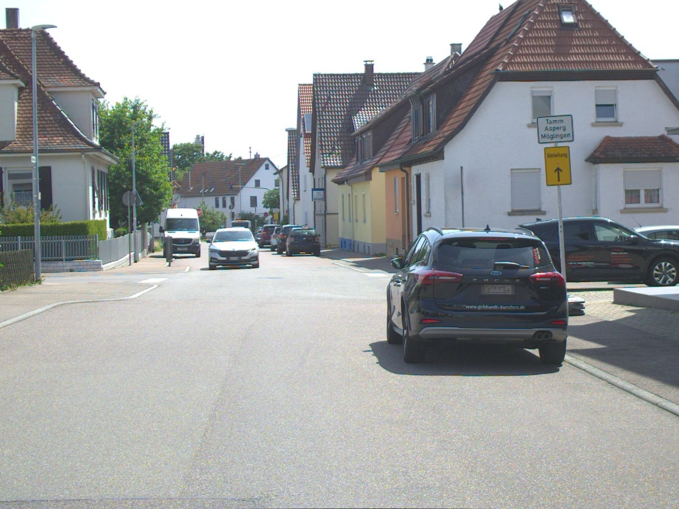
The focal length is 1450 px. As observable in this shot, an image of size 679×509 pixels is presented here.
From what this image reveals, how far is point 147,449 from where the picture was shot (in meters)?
10.1

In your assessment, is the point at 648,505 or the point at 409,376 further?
the point at 409,376

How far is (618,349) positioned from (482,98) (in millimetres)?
32735

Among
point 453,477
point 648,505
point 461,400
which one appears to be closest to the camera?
point 648,505

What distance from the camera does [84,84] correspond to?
58.1m

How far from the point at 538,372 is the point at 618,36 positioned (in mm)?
33750

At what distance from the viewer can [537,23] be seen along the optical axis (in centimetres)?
4913

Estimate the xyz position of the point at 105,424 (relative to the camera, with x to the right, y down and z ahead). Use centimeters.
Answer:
(-183, 132, 1142)

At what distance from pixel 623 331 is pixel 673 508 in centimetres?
1217

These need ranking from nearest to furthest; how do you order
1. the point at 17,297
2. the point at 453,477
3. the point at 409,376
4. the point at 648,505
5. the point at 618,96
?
1. the point at 648,505
2. the point at 453,477
3. the point at 409,376
4. the point at 17,297
5. the point at 618,96

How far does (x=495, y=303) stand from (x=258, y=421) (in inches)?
181

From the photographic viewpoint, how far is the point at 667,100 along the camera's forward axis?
47112 millimetres

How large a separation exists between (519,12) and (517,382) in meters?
43.7

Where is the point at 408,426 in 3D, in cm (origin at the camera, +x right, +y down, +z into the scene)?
(53, 132, 1123)

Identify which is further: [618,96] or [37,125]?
[37,125]

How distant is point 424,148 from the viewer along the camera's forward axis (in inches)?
2108

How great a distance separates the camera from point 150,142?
76.5 metres

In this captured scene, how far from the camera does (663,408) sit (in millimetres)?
12470

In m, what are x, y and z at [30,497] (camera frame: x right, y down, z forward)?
(-1.77, 1.39, 8.38)

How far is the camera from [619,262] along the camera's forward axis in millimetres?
32586

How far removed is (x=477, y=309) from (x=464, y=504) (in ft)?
23.6

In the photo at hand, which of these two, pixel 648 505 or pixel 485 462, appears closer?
pixel 648 505

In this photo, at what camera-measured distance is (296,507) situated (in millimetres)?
8055
